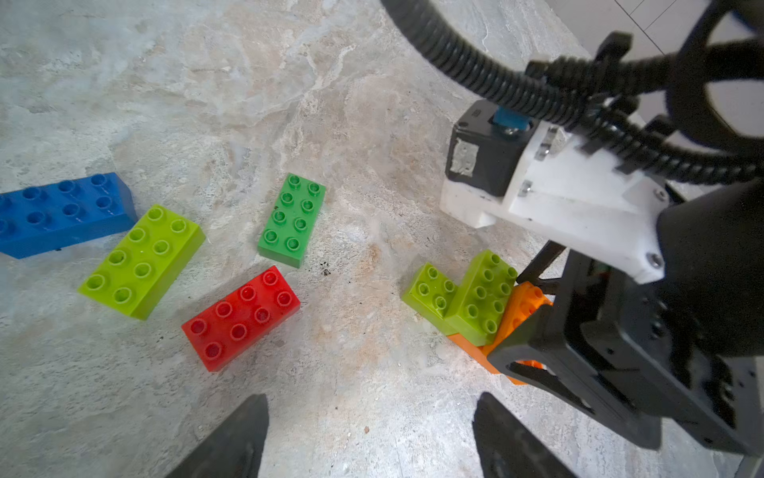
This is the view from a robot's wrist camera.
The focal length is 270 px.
Query: Trimming one side off the image so that the block @ (54, 216) stays in, which side goes, the right or left?
A. right
B. left
Result: A
Query: Going to the lime brick @ (478, 304) after the block @ (54, 216), would the gripper head right or left?
A. left
B. right
Result: B
Query: Suppose I flip the picture like a mirror. Where does the green brick @ (139, 271) land relative to the lime brick @ (478, 304): left or right?
A. right
B. left
Result: A
